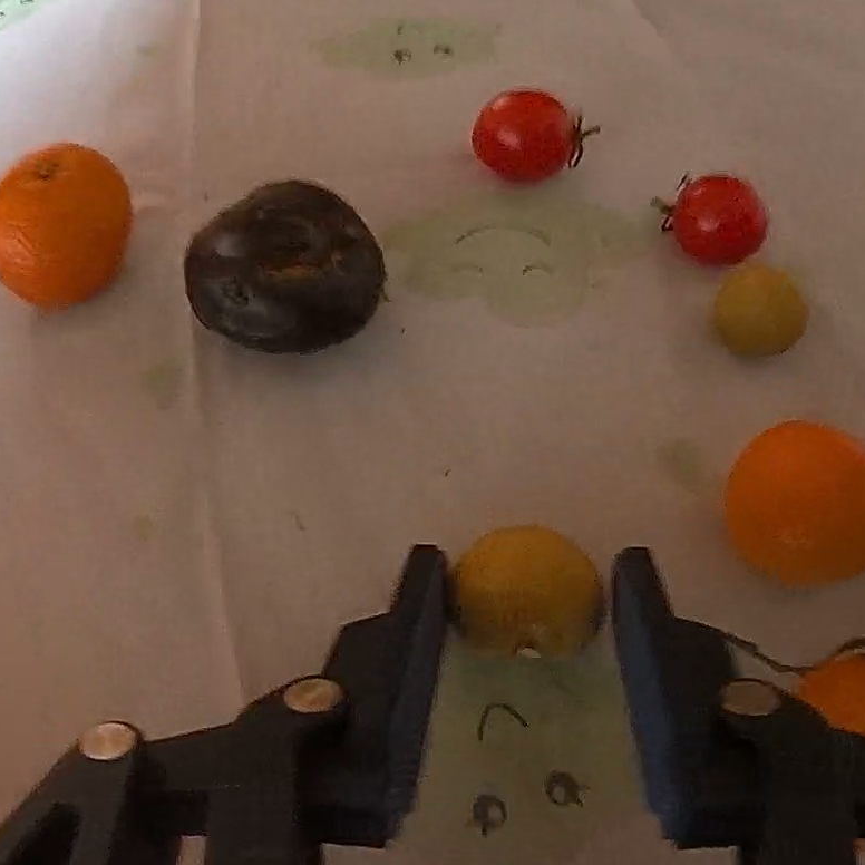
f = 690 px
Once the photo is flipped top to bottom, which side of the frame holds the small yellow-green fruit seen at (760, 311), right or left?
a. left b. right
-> b
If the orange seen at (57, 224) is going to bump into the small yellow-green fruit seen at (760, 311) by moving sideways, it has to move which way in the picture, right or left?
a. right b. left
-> a
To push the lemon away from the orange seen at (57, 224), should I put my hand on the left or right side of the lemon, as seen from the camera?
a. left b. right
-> a
